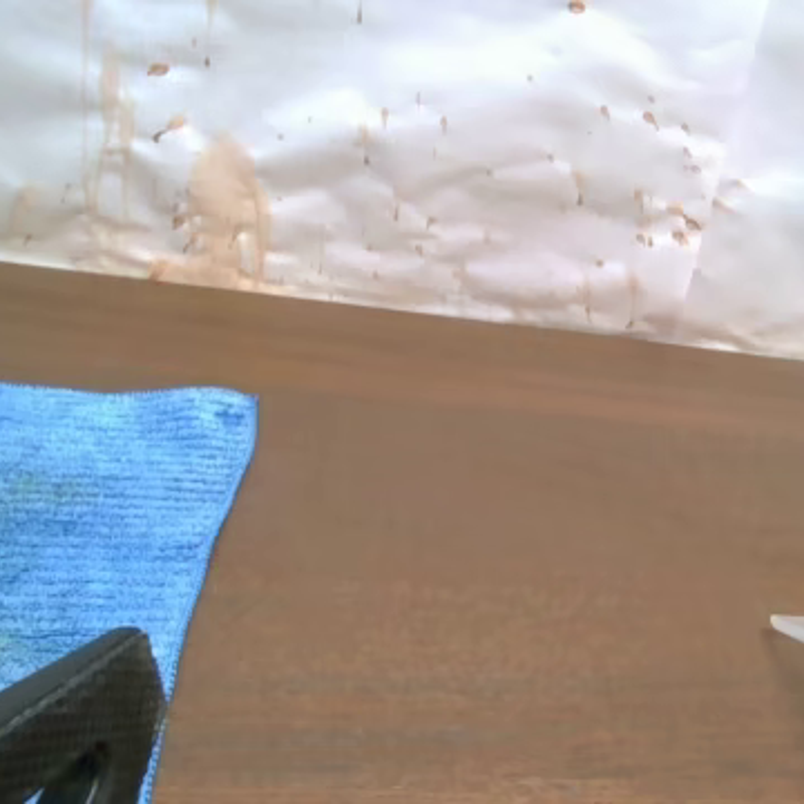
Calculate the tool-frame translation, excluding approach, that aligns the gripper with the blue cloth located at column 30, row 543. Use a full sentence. To center the blue cloth located at column 30, row 543 on the tool axis, the gripper moves 21.8 cm to the left and 12.5 cm down.
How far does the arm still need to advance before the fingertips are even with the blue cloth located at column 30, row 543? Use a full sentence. The blue cloth lies ahead of the gripper tips, along the gripper axis, by 17.6 cm.
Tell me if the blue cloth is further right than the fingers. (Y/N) N
